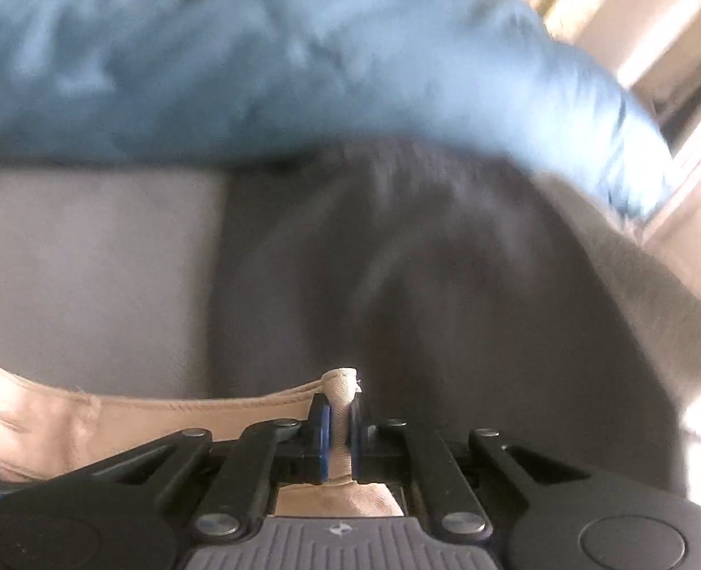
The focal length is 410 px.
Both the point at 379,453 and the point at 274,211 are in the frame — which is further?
the point at 274,211

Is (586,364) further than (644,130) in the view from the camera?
No

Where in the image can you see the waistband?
(342,378)

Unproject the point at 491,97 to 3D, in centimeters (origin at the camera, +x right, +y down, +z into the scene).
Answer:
(11.0, -14.7, 29.6)

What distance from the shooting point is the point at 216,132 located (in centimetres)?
24.7

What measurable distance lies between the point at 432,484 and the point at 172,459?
52mm

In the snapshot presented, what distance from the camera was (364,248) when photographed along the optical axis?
229 millimetres

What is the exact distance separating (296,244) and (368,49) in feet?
0.45

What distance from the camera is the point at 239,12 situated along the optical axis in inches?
8.37

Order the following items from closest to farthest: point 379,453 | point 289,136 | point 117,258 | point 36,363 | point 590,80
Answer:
1. point 379,453
2. point 36,363
3. point 117,258
4. point 289,136
5. point 590,80

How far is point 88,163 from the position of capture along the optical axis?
9.14 inches

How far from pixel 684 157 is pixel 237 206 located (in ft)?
3.26

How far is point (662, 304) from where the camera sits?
0.20 metres

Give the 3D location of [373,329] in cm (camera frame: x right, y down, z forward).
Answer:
(1.1, 2.2, 21.0)

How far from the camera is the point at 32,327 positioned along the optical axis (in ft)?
0.57

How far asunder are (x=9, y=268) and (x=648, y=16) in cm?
122.1

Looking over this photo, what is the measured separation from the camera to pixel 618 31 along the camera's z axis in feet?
2.37

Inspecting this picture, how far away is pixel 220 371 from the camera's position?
0.20 meters
